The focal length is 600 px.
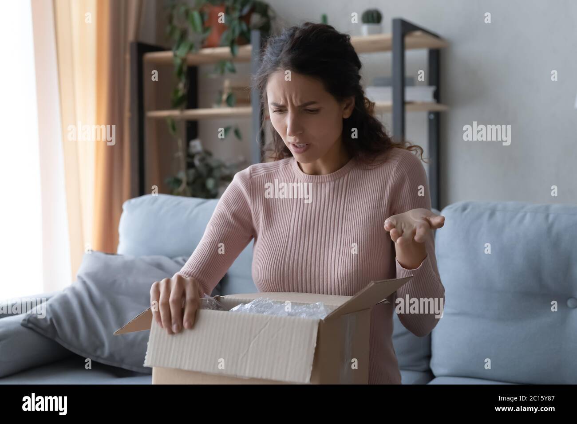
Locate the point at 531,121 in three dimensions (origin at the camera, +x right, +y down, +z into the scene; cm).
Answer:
(103, -38, 255)

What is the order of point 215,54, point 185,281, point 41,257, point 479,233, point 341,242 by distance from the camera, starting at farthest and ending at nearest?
point 215,54 > point 41,257 > point 479,233 > point 341,242 > point 185,281

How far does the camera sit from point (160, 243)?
77.2 inches

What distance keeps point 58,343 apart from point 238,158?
157 centimetres

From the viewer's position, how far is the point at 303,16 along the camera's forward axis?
2930 mm

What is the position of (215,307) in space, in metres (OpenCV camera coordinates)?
(-0.10, 0.14, 0.86)

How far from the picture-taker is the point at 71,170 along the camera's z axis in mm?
2549

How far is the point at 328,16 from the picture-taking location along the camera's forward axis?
2.88m

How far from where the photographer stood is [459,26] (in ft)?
8.68

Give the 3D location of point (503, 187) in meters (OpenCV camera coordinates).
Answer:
(0.93, -0.11, 2.61)

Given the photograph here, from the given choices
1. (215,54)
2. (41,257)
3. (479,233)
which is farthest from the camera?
(215,54)

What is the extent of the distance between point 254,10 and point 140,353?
179 centimetres

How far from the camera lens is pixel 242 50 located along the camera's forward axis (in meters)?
2.74

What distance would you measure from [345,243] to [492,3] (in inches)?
74.1

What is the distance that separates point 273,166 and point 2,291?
4.69 ft

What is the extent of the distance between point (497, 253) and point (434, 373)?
38 cm

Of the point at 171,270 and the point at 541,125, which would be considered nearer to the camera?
the point at 171,270

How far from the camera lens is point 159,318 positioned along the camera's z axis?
76cm

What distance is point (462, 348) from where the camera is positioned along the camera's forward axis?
1.57m

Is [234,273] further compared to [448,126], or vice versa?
[448,126]

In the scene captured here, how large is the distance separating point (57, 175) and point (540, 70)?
206 centimetres

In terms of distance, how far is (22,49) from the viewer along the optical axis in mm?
2346

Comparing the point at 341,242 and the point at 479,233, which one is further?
the point at 479,233
